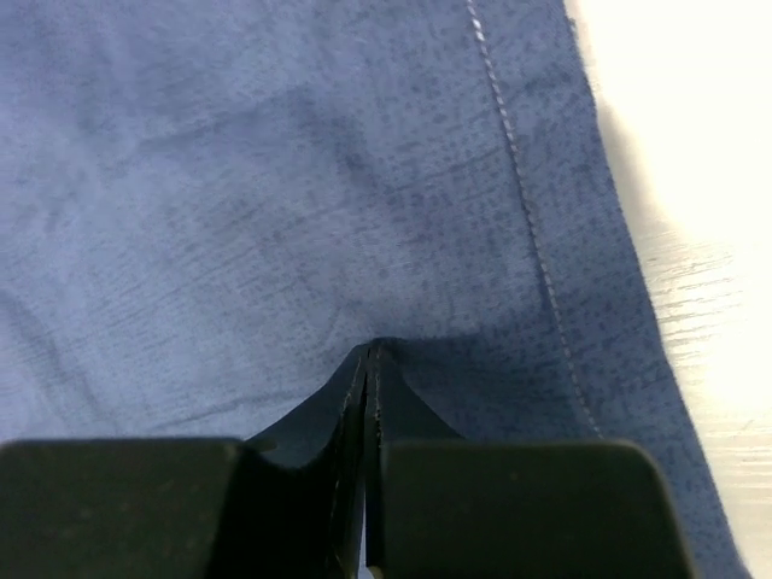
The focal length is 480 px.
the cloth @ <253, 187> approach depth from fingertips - 4.3 cm
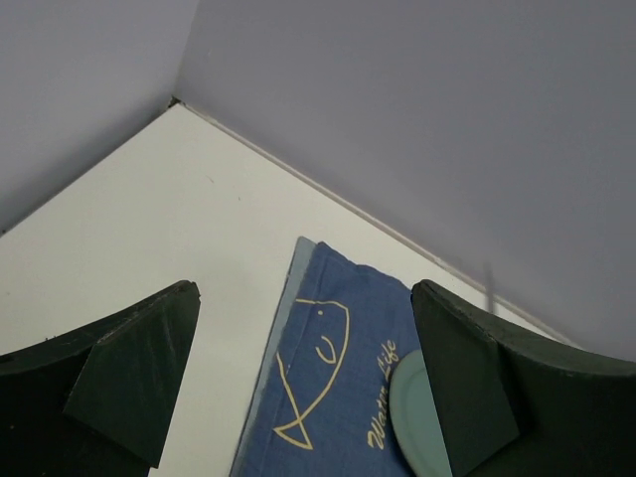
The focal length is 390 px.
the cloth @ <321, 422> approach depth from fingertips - 4.0 cm
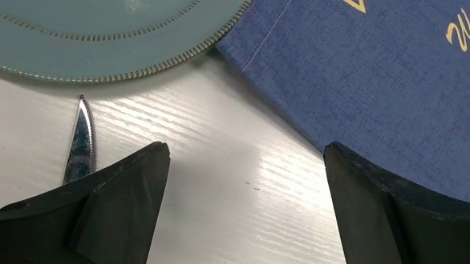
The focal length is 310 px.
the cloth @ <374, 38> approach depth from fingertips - 11.3 cm
